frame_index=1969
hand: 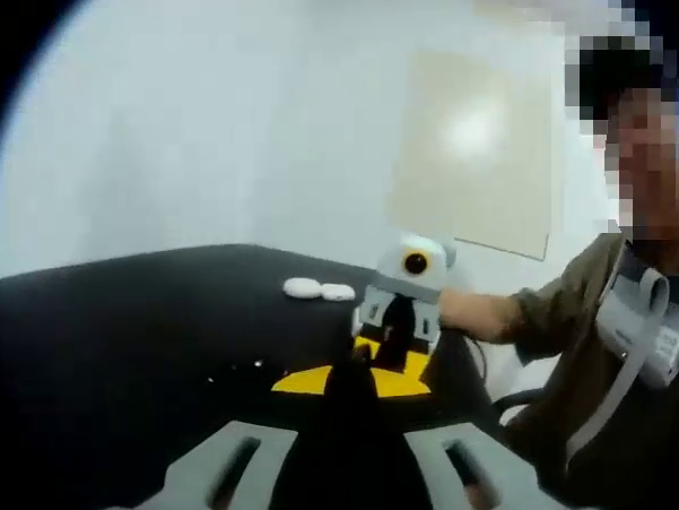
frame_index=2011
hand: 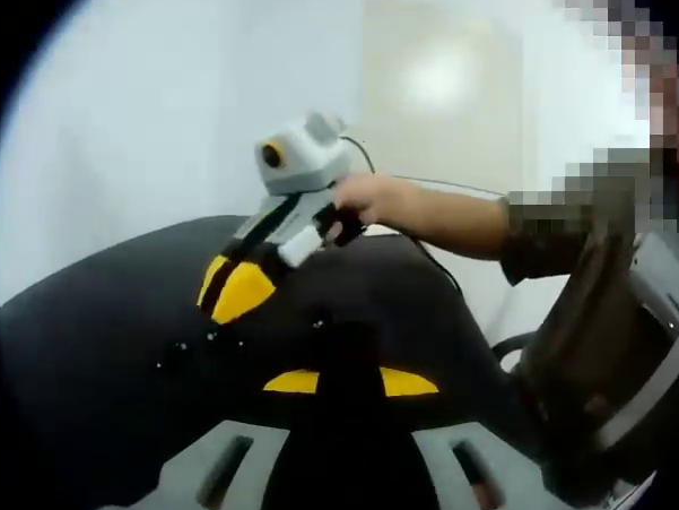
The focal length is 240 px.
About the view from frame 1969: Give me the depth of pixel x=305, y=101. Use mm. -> 768 millimeters
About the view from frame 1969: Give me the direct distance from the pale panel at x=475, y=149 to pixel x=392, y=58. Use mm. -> 466 millimeters
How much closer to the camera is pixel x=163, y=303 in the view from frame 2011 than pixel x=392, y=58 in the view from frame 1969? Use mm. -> 468 millimeters
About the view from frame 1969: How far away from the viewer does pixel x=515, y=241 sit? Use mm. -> 632 millimeters
